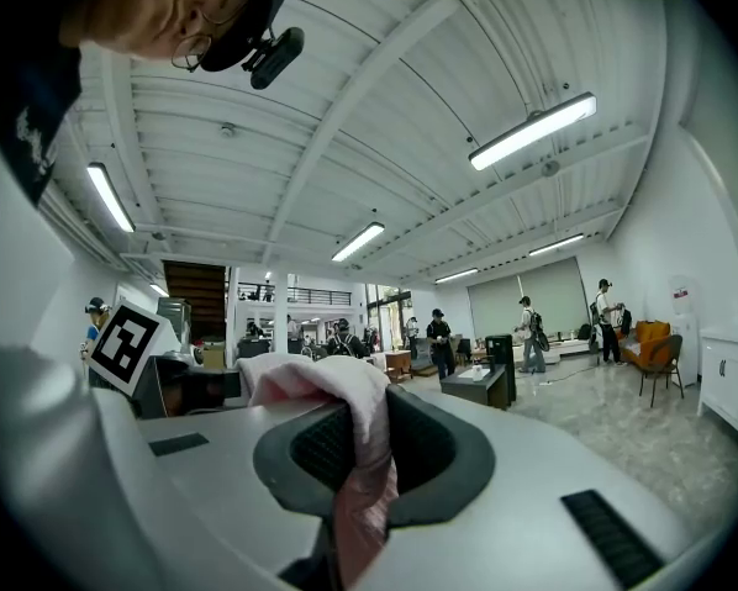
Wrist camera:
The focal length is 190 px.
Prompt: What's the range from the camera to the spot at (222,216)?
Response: Depth: 85.4in.

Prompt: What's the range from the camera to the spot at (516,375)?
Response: Depth: 123.8in.

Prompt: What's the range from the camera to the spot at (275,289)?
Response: Depth: 136.1in.

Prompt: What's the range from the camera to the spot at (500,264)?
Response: Depth: 158.1in.

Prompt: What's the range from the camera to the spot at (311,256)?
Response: Depth: 145.5in.

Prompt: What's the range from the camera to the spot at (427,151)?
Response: Depth: 58.5in.

